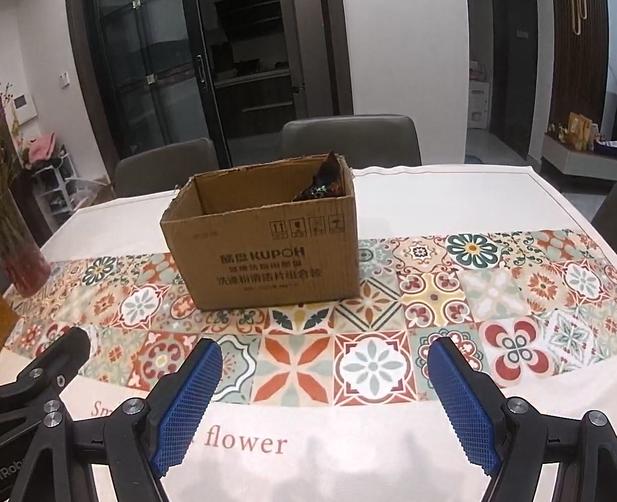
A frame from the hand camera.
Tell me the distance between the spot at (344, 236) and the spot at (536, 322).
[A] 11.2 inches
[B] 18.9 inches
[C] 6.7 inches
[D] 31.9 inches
[A] 11.2 inches
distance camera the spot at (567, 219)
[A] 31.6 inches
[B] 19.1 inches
[B] 19.1 inches
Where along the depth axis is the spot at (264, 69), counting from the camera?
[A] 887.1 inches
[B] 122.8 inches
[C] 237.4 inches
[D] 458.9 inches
[B] 122.8 inches
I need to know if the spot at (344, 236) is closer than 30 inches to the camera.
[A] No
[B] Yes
[B] Yes
